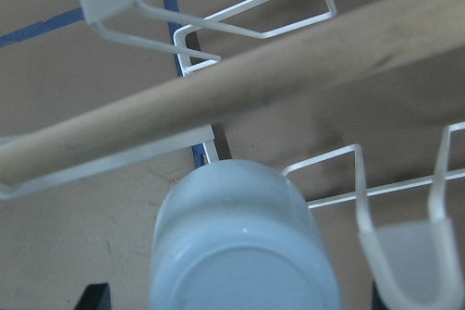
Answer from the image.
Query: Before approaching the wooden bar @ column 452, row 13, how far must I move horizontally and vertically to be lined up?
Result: Right 0.033 metres, then up 0.088 metres.
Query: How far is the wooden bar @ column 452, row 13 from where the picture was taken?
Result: 0.078 metres.
